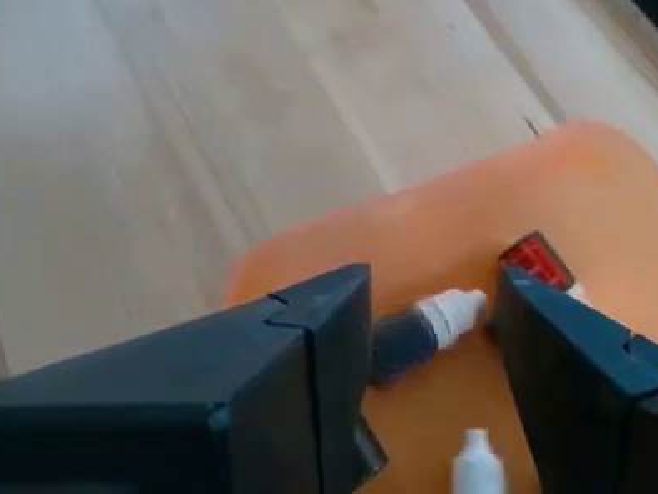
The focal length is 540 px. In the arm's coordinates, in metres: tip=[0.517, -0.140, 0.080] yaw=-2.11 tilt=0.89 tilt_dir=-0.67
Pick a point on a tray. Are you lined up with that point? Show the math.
Tray: pixel (630, 277)
Spot straight below the gripper: (391, 364)
Error right in the picture ≈ 0.097 m
Error up in the picture ≈ 0.041 m
Picture right, in the arm's axes = (cos(yaw), sin(yaw)) = (cos(-2.11), sin(-2.11)) = (-0.513, -0.858)
Picture up, in the arm's axes = (-sin(yaw), cos(yaw)) = (0.858, -0.513)
Move = error right × picture right + error up × picture up = 0.097 × (-0.513, -0.858) + 0.041 × (0.858, -0.513) = (-0.015, -0.104) m
Goal = tip + move = (0.517, -0.140) + (-0.015, -0.104) = (0.502, -0.244) m
Distance to move = √((-0.015)² + (-0.104)²) = 0.105 m
Lined up (within 0.02 m)? 0.105 ≥ 0.02, so no
